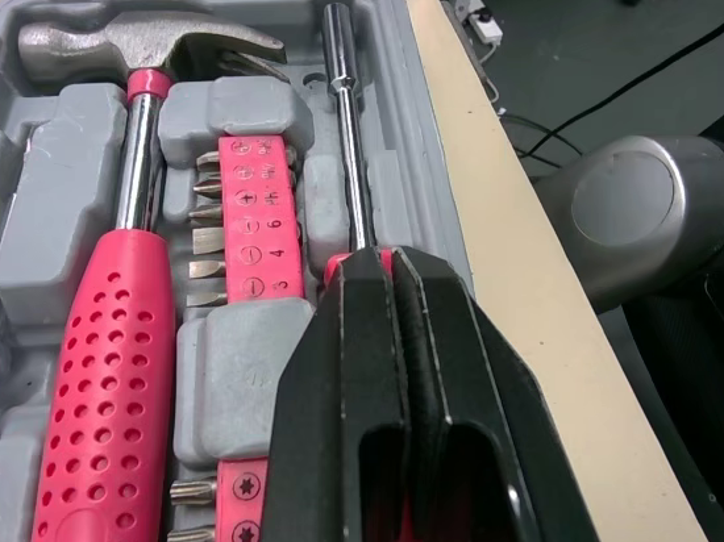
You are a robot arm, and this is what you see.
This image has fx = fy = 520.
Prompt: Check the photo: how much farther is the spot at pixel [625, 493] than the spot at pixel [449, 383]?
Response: Roughly 5.3 cm

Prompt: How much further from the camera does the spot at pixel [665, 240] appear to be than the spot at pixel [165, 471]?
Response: Roughly 18.0 cm

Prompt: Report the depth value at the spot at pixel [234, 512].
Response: Roughly 8.2 cm

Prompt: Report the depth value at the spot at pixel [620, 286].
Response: Roughly 30.2 cm

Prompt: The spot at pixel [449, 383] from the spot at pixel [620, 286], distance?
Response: Roughly 28.0 cm

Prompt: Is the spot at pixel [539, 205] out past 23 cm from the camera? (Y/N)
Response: N

